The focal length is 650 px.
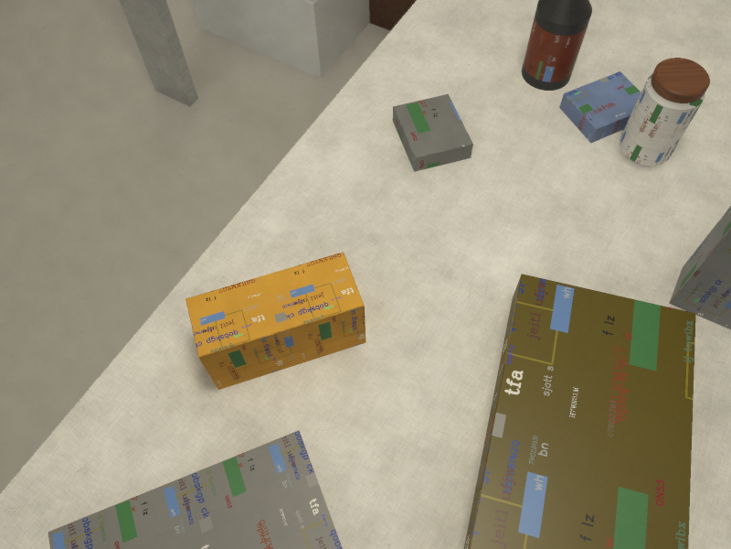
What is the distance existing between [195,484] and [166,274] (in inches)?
50.37

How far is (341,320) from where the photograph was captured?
622 millimetres

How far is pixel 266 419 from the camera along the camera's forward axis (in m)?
0.65

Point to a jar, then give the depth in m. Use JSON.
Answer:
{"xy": [664, 111], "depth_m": 0.718}

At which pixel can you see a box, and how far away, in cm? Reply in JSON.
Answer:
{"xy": [601, 106], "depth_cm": 81.5}

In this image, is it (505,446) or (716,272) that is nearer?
(505,446)

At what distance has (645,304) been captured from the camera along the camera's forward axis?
642 millimetres

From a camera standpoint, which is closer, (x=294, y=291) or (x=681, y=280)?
(x=294, y=291)

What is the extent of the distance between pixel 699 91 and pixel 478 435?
43.8cm

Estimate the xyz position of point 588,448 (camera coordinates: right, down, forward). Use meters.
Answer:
(0.198, 0.154, 0.571)

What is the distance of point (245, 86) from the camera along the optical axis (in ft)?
7.10

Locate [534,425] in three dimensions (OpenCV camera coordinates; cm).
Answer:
(15.2, 13.6, 58.2)

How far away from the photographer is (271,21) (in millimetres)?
2082

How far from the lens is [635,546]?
530mm

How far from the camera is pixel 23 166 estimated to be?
200.7 cm

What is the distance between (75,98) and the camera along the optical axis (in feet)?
7.06

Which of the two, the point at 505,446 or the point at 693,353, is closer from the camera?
the point at 505,446

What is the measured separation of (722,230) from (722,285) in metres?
0.06

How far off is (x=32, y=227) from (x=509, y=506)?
1764mm
